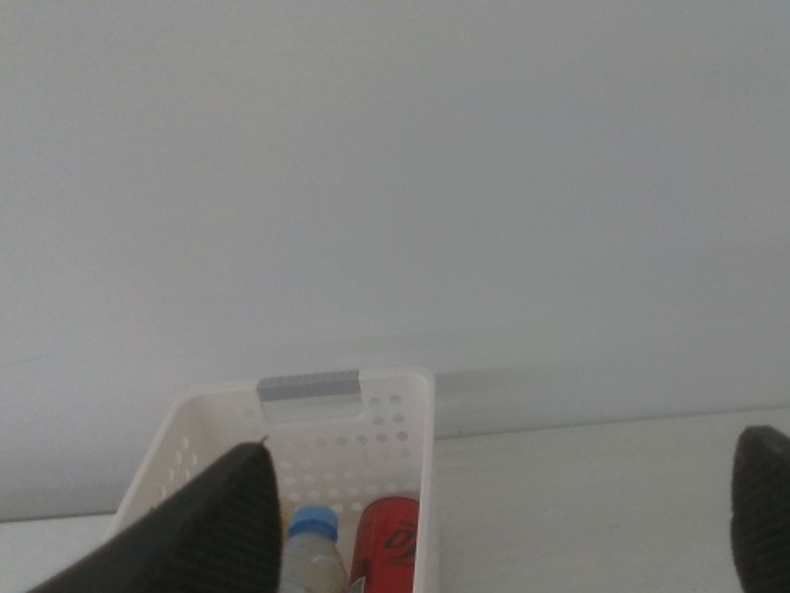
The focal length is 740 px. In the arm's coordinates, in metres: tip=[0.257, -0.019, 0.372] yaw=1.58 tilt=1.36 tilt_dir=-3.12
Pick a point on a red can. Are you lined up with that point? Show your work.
Red can: pixel (389, 541)
Going straight down, the gripper lands: below the image
Offset right in the image ≈ -0.084 m
Offset up in the image ≈ 0.246 m
Image right, in the arm's axes = (cos(yaw), sin(yaw)) = (cos(1.58), sin(1.58)) = (-0.009, 1.000)
Image up, in the arm's axes = (-sin(yaw), cos(yaw)) = (-1.000, -0.009)
Move = offset right · image right + offset up · image up = -0.084 · (-0.009, 1.000) + 0.246 · (-1.000, -0.009) = (-0.245, -0.086) m
Goal = tip + move = (0.257, -0.019) + (-0.245, -0.086) = (0.012, -0.105) m
Distance to move = √((-0.245)² + (-0.086)²) = 0.260 m
Lined up (within 0.02 m)? 0.260 ≥ 0.02, so no
